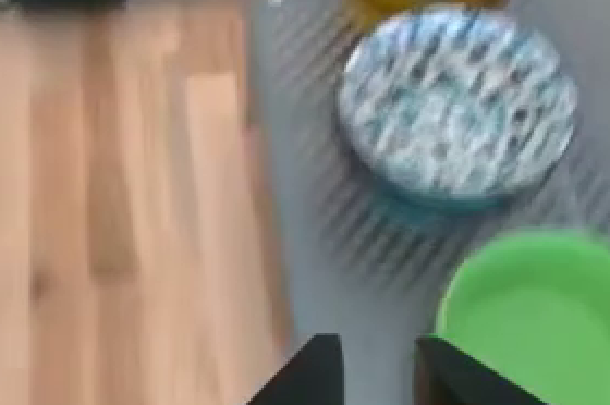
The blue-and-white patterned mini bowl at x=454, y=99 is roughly 12.3cm across.
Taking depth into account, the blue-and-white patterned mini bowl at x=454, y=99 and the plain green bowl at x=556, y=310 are 12.9cm apart.
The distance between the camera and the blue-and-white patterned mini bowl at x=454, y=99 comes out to 38.1cm.
